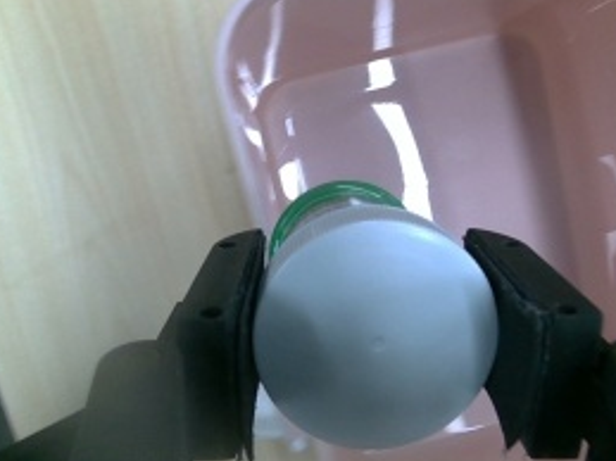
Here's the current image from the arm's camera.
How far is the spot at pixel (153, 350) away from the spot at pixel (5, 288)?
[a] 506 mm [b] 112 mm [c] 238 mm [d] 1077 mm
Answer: c
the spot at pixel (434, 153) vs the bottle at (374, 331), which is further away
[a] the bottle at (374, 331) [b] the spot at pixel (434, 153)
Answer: b
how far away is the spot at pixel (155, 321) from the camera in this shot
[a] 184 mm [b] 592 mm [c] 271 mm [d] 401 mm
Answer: c
